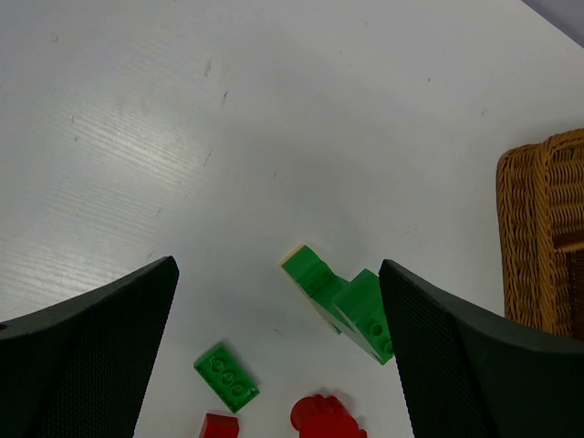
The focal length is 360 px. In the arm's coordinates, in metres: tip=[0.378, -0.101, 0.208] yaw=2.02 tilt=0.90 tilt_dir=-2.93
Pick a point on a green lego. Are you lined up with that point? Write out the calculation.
Green lego: pixel (217, 367)
Where the gripper would land if lowered vertically: (225, 237)
Error right in the image ≈ -0.006 m
Error up in the image ≈ -0.123 m
Image right, in the arm's axes = (cos(yaw), sin(yaw)) = (cos(2.02), sin(2.02)) = (-0.434, 0.901)
Image up, in the arm's axes = (-sin(yaw), cos(yaw)) = (-0.901, -0.434)
Move = error right · image right + error up · image up = -0.006 · (-0.434, 0.901) + (-0.123) · (-0.901, -0.434) = (0.113, 0.048) m
New position = tip + move = (0.378, -0.101) + (0.113, 0.048) = (0.491, -0.053) m
Length of the move = √(0.113² + 0.048²) = 0.123 m
Lined up (within 0.02 m)? 0.123 ≥ 0.02, so no
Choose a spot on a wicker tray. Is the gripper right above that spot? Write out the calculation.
Wicker tray: pixel (540, 177)
Where the gripper would land if lowered vertically: (225, 237)
Error right in the image ≈ 0.313 m
Error up in the image ≈ 0.064 m
Image right, in the arm's axes = (cos(yaw), sin(yaw)) = (cos(2.02), sin(2.02)) = (-0.434, 0.901)
Image up, in the arm's axes = (-sin(yaw), cos(yaw)) = (-0.901, -0.434)
Move = error right · image right + error up · image up = 0.313 · (-0.434, 0.901) + 0.064 · (-0.901, -0.434) = (-0.194, 0.254) m
New position = tip + move = (0.378, -0.101) + (-0.194, 0.254) = (0.184, 0.153) m
Length of the move = √((-0.194)² + 0.254²) = 0.320 m
Lined up (within 0.02 m)? 0.320 ≥ 0.02, so no
